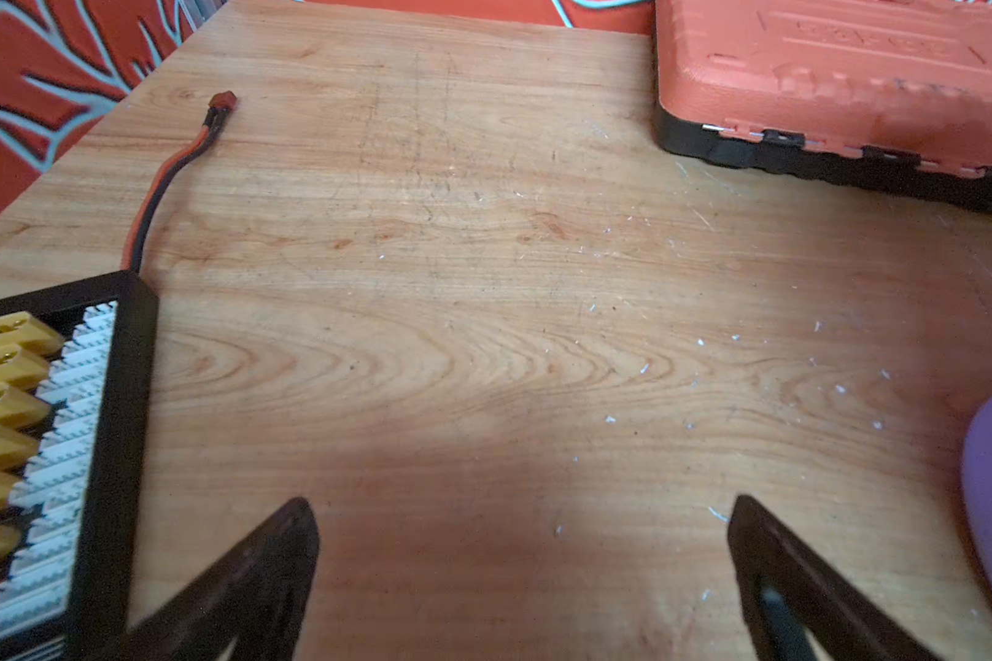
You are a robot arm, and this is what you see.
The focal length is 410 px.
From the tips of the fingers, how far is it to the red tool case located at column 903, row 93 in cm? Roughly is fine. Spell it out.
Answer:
Thirty centimetres.
